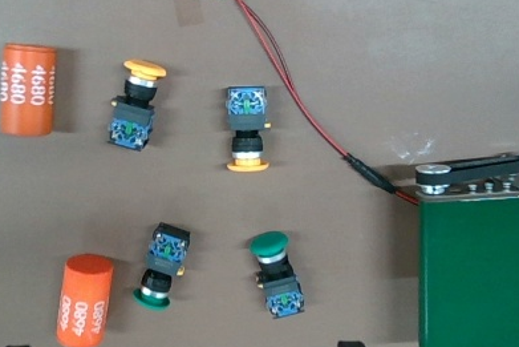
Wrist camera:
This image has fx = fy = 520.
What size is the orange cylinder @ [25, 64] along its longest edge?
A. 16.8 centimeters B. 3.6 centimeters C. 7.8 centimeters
C. 7.8 centimeters
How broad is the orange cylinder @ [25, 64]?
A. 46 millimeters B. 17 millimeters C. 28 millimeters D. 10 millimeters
A. 46 millimeters
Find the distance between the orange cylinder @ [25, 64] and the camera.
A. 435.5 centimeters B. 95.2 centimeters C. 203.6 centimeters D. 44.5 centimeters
D. 44.5 centimeters
